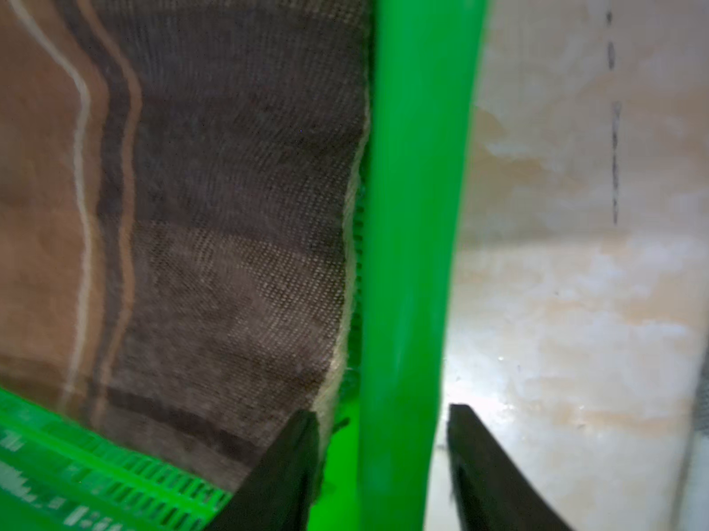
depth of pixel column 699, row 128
99 mm
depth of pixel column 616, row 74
105 mm
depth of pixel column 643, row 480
129 mm
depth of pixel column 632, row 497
132 mm
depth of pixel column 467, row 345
146 mm
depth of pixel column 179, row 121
121 mm
